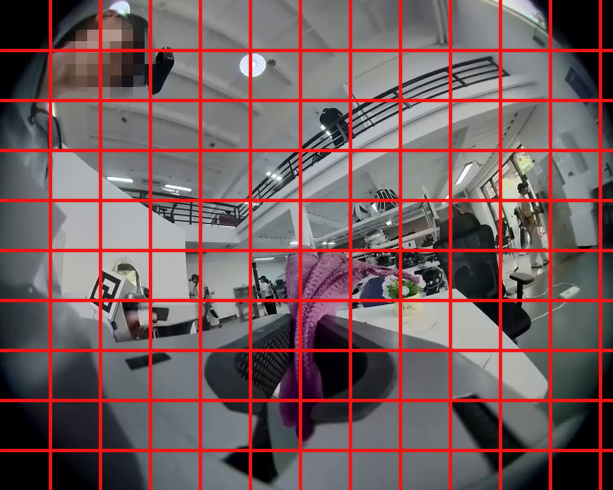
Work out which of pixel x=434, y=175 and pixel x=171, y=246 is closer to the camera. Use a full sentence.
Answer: Looking at pixel x=434, y=175 and pixel x=171, y=246, the camera sits closer to pixel x=171, y=246.
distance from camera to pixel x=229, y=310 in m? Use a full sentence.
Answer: The distance from the camera to pixel x=229, y=310 comes out to 4.29 metres.
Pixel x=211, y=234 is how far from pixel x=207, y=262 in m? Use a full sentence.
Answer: The real-world distance between pixel x=207, y=262 and pixel x=211, y=234 is approximately 1.20 metres.
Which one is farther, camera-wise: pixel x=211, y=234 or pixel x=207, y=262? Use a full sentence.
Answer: Of pixel x=211, y=234 and pixel x=207, y=262, the one sitting further away is pixel x=207, y=262.
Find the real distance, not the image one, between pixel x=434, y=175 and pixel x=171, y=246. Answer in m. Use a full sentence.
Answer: The straight-line distance between pixel x=434, y=175 and pixel x=171, y=246 is 5.52 metres.
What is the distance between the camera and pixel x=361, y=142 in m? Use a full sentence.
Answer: In this image, the depth of pixel x=361, y=142 is roughly 1.80 metres.
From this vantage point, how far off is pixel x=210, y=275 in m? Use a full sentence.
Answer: The range from the camera to pixel x=210, y=275 is 4.17 metres.
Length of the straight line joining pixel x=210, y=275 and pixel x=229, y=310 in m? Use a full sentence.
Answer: The Euclidean distance from pixel x=210, y=275 to pixel x=229, y=310 measures 1.35 metres.
